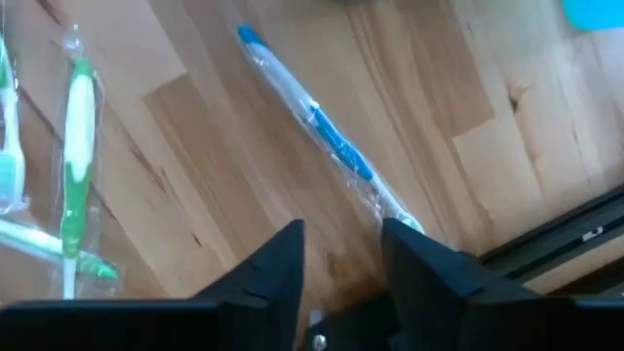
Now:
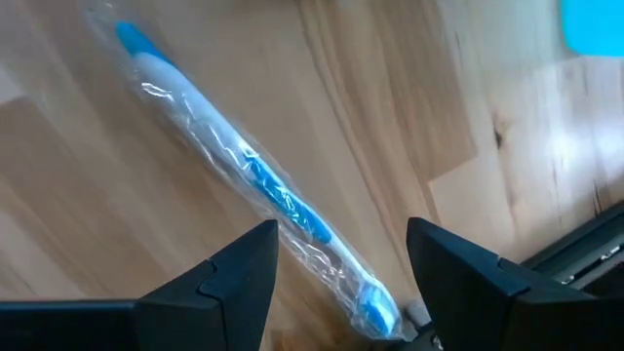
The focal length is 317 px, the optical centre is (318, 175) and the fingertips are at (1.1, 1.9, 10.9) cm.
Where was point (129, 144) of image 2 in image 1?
[239, 99]
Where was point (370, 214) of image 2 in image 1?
[402, 160]
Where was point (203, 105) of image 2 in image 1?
[282, 70]
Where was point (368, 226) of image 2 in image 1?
[401, 170]
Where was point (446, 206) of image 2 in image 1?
[469, 158]
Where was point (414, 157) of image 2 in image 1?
[439, 119]
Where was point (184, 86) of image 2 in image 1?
[271, 58]
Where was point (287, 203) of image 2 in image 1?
[339, 143]
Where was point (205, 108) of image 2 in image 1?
[283, 72]
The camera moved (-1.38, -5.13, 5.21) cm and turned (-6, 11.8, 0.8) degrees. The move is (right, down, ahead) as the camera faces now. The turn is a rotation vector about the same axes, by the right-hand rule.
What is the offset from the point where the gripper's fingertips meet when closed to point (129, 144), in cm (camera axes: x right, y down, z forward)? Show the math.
Same point in image 1: (239, 99)
Lens distortion: small
Corrected for the turn = (239, 99) rotated by (6, -11.8, -0.8) degrees = (159, 57)
Disparity in y = 57 - 144 = -87 px
Pixels from centre = 57 - 175 = -118 px
Depth = (focal length * move down - pixels from centre * move ahead) / disparity = (317 * (-5.13) - (-118) * 5.21) / (-87) = (-1626.21 - (-614.78)) / (-87) = -1011.43 / (-87) = 11.6 cm
Right of the camera = (x - centre x) * depth / focal length = (129 - 318) * 11.6 / 317 = -6.9 cm
Down from the camera = (y - centre y) * depth / focal length = (144 - 175) * 11.6 / 317 = -1.1 cm
Offset = (right, down, depth) - fingertips = (-6.9, -1.1, 11.6) - (1.1, 1.9, 10.9) = (-8.0, -3.0, 0.7) cm
Between the fingers? no
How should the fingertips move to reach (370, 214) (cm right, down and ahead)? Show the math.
Same point in image 1: (402, 160)
Lens distortion: small
Corrected for the turn = (402, 160) rotated by (6, -11.8, -0.8) degrees = (335, 127)
Disparity in y = 127 - 214 = -87 px
Pixels from centre = 127 - 175 = -48 px
Depth = (focal length * move down - pixels from centre * move ahead) / disparity = (317 * (-5.13) - (-48) * 5.21) / (-87) = (-1626.21 - (-250.08)) / (-87) = -1376.13 / (-87) = 15.8 cm
Right of the camera = (x - centre x) * depth / focal length = (370 - 318) * 15.8 / 317 = 2.6 cm
Down from the camera = (y - centre y) * depth / focal length = (214 - 175) * 15.8 / 317 = 1.9 cm
Offset = (right, down, depth) - fingertips = (2.6, 1.9, 15.8) - (1.1, 1.9, 10.9) = (1.5, 0.0, 4.9) cm
Between the fingers? no
